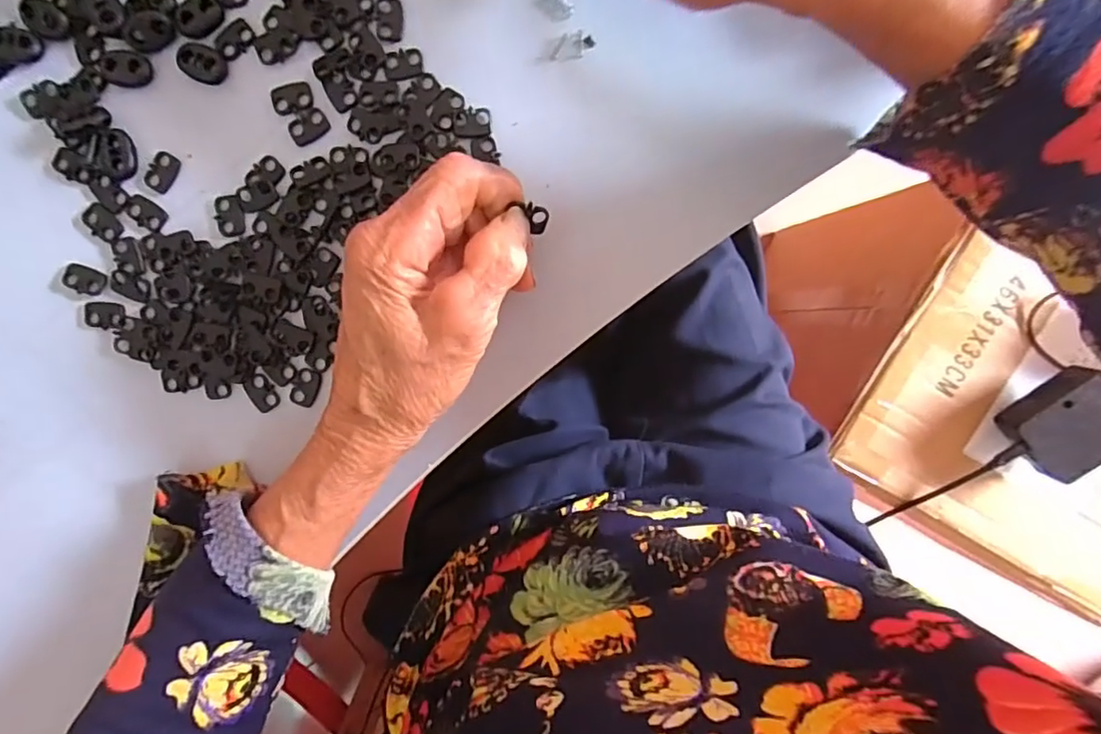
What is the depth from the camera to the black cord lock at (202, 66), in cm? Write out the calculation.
Edges: (177, 50), (227, 76)
True span across the line of sight ≈ 2.6 cm
Span in pixels = √((227 − 177)² + (76 − 50)²) = 56 px
Focal length ≈ 570 px
Depth = focal length × true span ÷ span in pixels = 570 × 2.6 ÷ 56 = 26.5 cm
